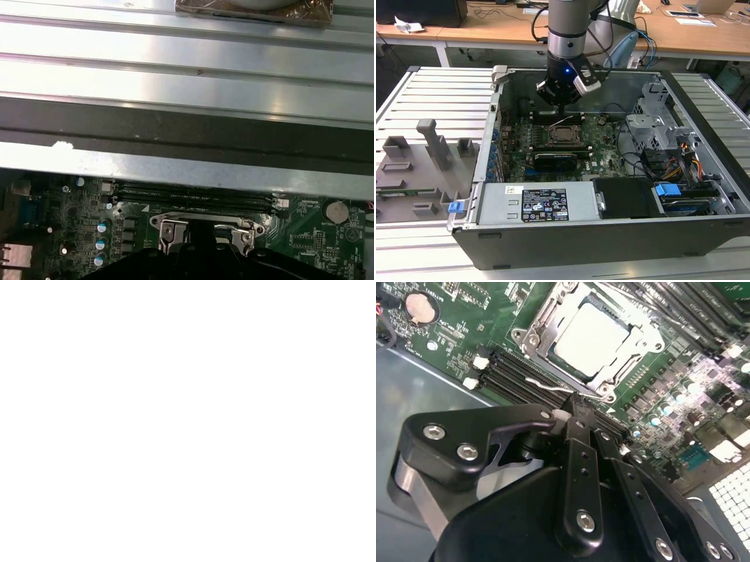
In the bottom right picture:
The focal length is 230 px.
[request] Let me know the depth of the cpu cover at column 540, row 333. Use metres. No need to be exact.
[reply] around 0.17 metres
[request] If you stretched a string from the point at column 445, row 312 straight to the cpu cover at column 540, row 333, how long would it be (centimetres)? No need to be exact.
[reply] around 7 centimetres
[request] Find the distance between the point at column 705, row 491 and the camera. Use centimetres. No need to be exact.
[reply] around 21 centimetres
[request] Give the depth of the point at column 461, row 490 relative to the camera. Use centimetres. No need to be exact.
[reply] around 7 centimetres
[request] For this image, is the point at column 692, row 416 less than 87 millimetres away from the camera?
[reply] no
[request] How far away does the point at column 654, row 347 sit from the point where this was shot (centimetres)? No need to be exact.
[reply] around 18 centimetres
